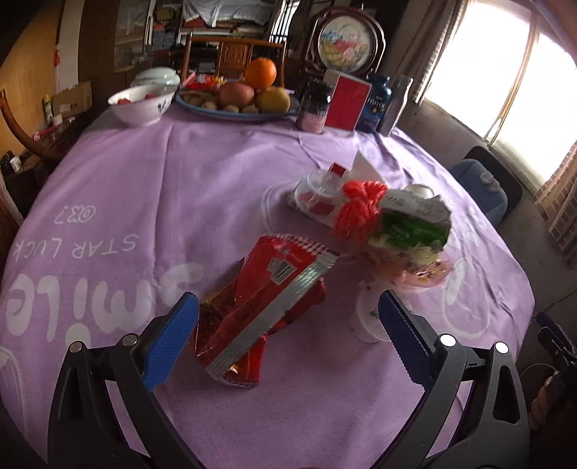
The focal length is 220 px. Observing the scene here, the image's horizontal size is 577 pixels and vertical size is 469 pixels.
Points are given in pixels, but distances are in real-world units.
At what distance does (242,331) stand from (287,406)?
0.252 feet

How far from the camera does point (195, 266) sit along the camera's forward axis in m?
0.182

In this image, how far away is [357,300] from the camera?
0.166m

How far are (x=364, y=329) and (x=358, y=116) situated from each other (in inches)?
20.41

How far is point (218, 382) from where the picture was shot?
4.89 inches

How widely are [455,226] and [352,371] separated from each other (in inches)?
14.42

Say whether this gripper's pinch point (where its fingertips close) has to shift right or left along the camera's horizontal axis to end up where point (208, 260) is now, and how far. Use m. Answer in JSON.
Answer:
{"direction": "left", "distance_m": 0.072}

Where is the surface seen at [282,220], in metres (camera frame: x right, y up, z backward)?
(-0.007, 0.011, -0.245)

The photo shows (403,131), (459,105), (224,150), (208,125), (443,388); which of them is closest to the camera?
(443,388)

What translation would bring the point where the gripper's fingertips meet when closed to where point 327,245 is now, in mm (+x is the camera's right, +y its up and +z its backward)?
(41, 19, -106)

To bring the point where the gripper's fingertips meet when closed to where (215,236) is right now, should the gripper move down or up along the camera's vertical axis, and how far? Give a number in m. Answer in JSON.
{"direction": "up", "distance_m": 0.029}

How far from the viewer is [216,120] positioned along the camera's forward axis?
0.390 meters

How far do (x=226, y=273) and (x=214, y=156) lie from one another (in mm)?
193

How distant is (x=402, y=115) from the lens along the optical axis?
134.8 cm

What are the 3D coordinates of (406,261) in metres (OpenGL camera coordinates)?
(0.112, -0.029, -0.190)

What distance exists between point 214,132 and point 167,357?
370 millimetres

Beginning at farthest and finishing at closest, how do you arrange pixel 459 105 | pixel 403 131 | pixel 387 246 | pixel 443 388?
pixel 403 131 → pixel 459 105 → pixel 387 246 → pixel 443 388

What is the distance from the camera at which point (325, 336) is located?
168mm

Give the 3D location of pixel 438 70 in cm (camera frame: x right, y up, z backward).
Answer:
(97.9, 105.1, -91.3)

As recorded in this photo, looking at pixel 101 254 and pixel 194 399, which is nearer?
pixel 194 399

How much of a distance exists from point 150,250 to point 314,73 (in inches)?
23.27

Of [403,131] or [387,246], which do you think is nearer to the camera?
[387,246]

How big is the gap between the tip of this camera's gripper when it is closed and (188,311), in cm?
6.0

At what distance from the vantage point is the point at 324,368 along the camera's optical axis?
14.8cm

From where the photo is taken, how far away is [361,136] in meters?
0.527

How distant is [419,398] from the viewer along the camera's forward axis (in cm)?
13.4

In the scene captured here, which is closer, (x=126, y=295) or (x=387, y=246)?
(x=126, y=295)
